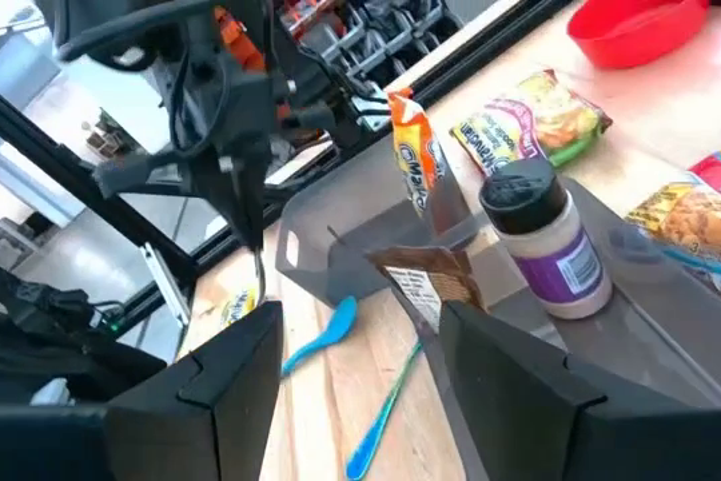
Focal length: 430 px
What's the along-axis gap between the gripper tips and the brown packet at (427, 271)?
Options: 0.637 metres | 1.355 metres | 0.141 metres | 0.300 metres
0.141 metres
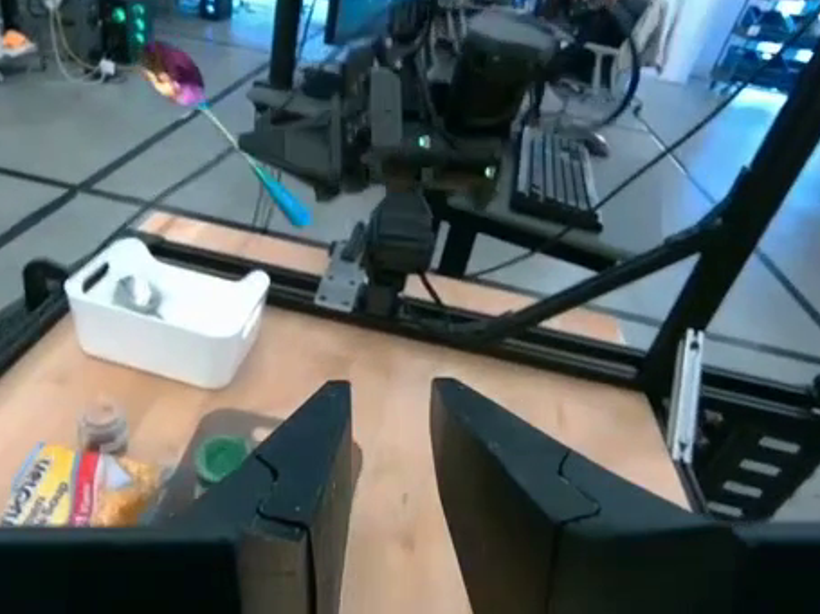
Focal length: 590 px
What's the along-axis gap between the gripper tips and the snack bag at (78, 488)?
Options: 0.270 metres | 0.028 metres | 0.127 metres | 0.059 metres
0.270 metres
